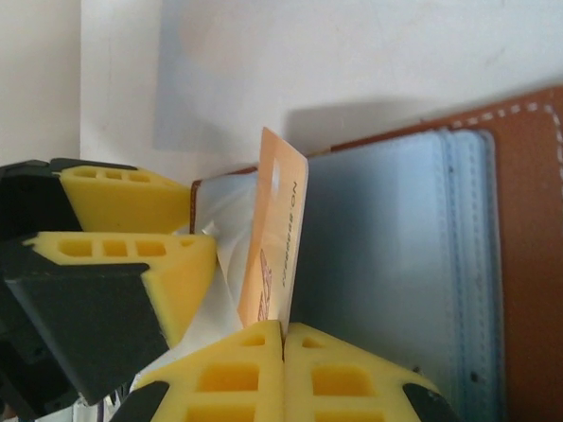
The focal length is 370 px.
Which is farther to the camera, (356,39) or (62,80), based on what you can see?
(62,80)

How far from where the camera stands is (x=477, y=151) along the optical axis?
0.072 metres

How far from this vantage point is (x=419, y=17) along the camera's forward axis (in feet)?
0.268

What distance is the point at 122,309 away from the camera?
120 millimetres

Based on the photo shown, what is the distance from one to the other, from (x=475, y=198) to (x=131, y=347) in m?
0.115

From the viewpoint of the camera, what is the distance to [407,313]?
8.6 centimetres

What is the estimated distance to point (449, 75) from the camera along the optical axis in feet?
0.251

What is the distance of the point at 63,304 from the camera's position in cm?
11.1

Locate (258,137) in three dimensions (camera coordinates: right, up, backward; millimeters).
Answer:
(-8, 27, -138)

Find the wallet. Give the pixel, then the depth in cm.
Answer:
(537, 265), 6.3 cm

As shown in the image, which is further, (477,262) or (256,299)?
(256,299)

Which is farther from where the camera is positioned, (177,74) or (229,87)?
(177,74)

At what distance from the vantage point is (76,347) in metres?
0.118

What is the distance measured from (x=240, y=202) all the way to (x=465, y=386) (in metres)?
0.094

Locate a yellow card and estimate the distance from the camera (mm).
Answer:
[277, 237], 97 mm

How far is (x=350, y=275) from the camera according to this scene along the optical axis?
3.95 inches

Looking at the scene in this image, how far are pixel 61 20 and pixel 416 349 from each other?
624 millimetres

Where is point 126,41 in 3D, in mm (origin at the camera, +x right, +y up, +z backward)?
(-127, 139, -300)

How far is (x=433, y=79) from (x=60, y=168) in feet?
0.543
